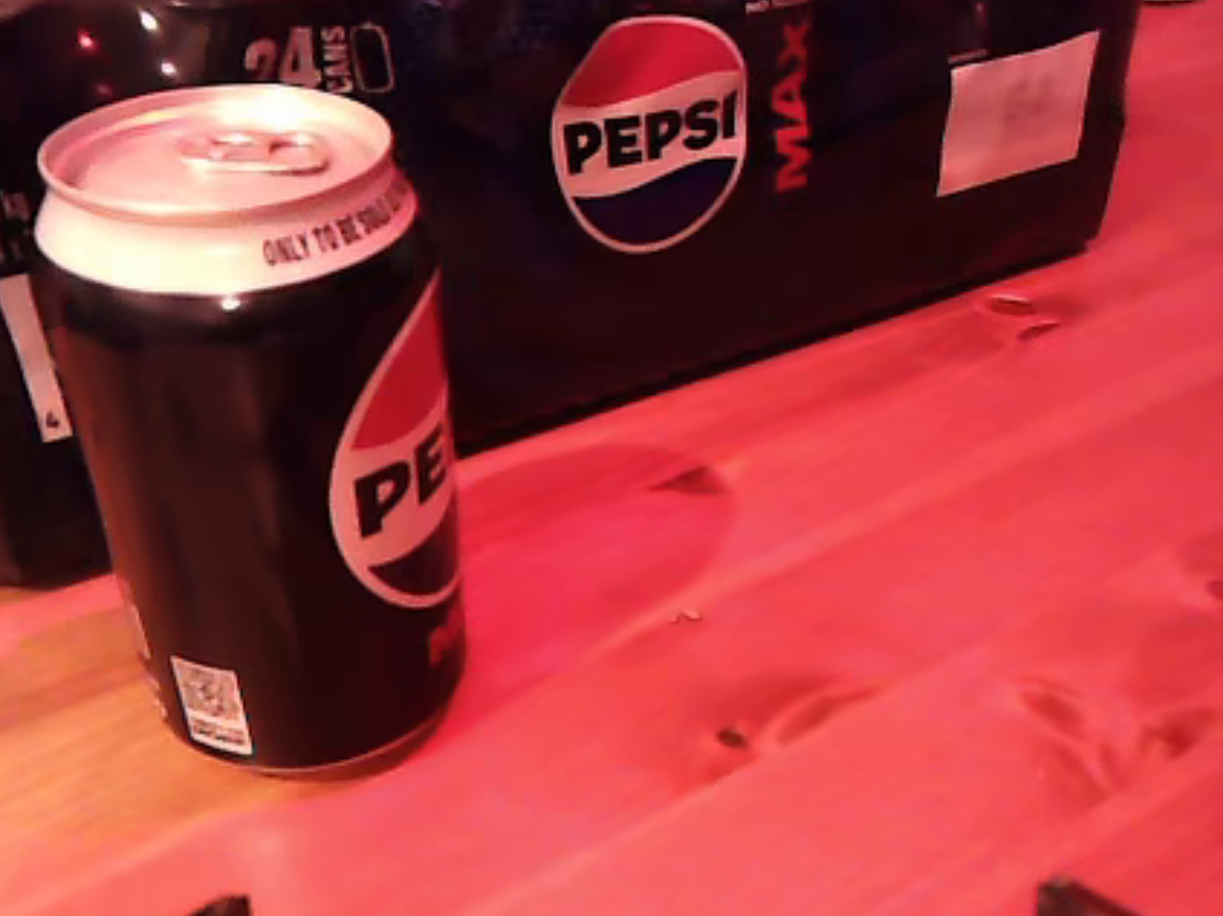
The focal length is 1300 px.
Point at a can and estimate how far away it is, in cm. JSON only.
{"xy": [238, 287], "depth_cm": 19.1}
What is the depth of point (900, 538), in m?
0.322
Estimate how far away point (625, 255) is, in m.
0.341
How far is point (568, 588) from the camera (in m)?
0.306
